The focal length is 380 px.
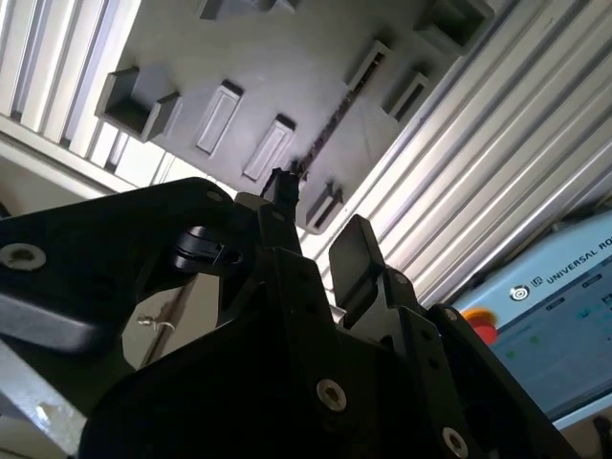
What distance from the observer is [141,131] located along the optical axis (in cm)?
27.2

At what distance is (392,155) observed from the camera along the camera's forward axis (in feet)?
1.034

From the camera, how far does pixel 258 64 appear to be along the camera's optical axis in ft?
0.909

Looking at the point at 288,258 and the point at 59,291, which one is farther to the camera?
the point at 288,258

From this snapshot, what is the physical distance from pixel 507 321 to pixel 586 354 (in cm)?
10.3

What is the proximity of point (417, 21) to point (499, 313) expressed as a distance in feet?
0.861

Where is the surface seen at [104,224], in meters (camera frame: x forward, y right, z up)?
(0.081, -0.043, 0.001)

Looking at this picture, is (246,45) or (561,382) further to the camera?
(561,382)

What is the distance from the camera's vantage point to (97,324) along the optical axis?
62 millimetres

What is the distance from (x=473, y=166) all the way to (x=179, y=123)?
0.245 m

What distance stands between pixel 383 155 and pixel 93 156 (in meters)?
0.246

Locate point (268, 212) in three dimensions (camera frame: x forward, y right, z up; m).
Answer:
(0.112, -0.011, 0.005)

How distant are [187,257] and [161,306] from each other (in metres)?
0.486

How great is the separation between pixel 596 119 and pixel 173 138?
1.107 ft

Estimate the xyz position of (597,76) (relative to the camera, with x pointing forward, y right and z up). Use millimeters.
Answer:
(282, 220, 114)

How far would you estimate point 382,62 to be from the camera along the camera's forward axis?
0.878 feet

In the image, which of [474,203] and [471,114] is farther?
[474,203]

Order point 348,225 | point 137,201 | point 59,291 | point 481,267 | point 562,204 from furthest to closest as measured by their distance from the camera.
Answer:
point 481,267 > point 562,204 > point 348,225 > point 137,201 > point 59,291

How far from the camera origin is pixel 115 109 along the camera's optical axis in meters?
0.271

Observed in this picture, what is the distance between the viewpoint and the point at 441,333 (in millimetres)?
106

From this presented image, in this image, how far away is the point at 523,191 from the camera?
0.328 meters

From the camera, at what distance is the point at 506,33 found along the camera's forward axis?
270mm

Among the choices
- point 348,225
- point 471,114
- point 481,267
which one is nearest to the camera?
point 348,225
